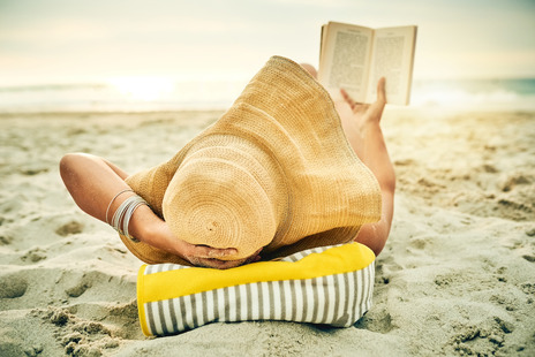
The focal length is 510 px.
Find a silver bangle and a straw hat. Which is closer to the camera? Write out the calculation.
Silver bangle: pixel (127, 215), depth ≈ 82.4 cm
Straw hat: pixel (263, 174), depth ≈ 73.3 cm
Depths: 73.3 < 82.4
Answer: straw hat
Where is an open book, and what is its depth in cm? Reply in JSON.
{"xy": [367, 60], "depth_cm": 129.1}
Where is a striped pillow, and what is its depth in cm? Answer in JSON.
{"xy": [260, 291], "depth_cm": 76.8}
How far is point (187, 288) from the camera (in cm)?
76.4
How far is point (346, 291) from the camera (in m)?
0.80
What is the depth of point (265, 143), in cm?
76.7
